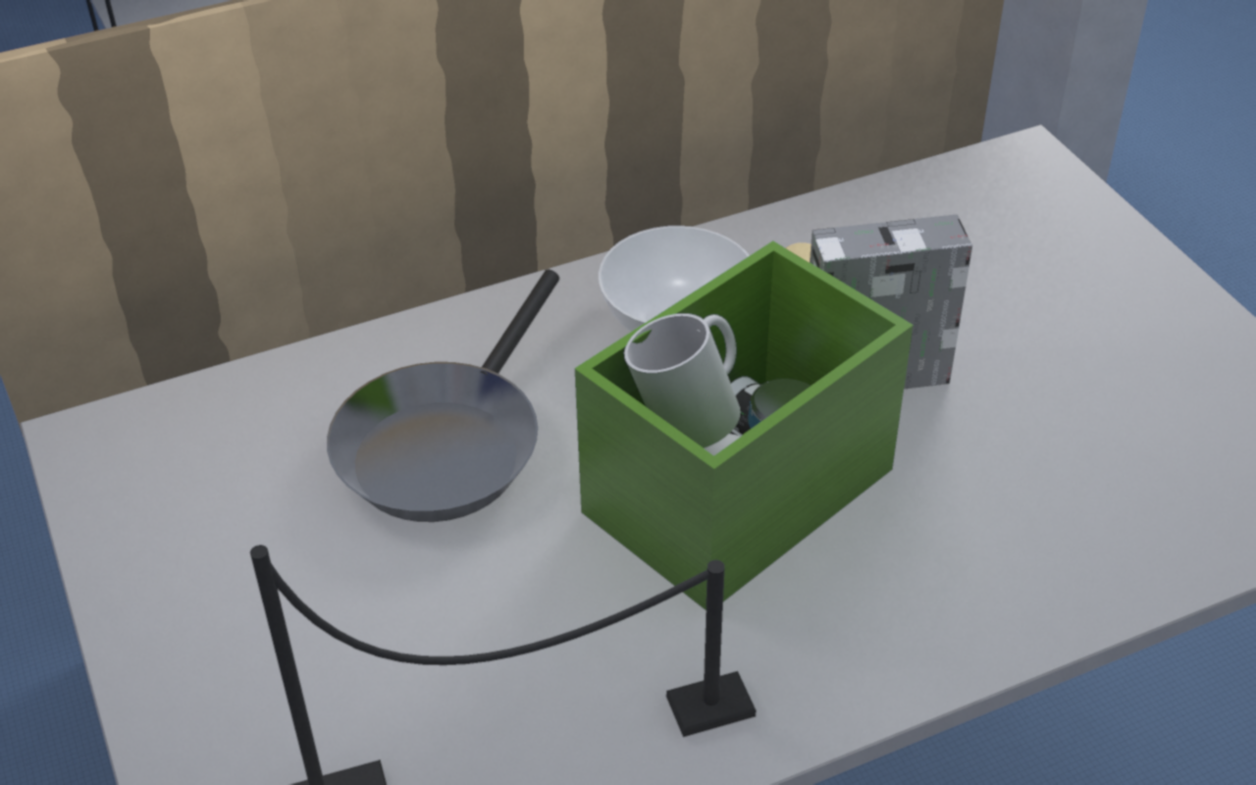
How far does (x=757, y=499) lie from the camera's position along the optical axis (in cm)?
170.6

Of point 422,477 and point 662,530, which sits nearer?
point 662,530

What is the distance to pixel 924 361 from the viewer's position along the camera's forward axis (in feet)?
6.49

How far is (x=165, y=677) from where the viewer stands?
1.71 meters

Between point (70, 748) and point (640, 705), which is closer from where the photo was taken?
point (640, 705)

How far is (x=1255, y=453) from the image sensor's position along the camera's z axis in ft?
6.30

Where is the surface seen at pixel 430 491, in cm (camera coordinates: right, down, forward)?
(-22.3, 11.1, 188.7)

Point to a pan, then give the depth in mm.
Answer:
(439, 431), 1957 mm

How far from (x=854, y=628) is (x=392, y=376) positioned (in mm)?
623

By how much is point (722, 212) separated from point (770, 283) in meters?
0.58

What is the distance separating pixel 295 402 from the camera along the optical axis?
6.562 feet

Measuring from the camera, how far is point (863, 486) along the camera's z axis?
73.76 inches

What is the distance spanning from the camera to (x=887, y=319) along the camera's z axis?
69.44 inches

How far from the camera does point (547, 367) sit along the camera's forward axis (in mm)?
2040

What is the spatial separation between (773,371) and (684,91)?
502 millimetres

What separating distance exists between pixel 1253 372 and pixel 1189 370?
0.08 m

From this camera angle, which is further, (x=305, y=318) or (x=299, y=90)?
(x=305, y=318)

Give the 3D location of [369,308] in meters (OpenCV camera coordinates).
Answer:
(-0.354, -0.115, 2.284)
